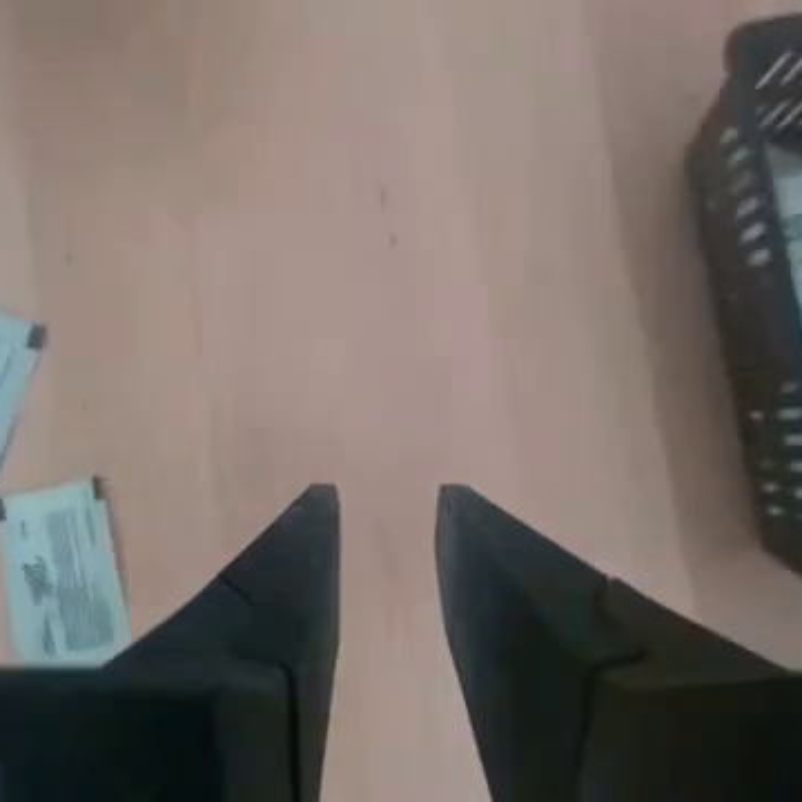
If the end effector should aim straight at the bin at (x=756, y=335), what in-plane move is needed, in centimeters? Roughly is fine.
11 to the right, then 0 up
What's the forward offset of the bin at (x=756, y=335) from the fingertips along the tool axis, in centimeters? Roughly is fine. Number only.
9
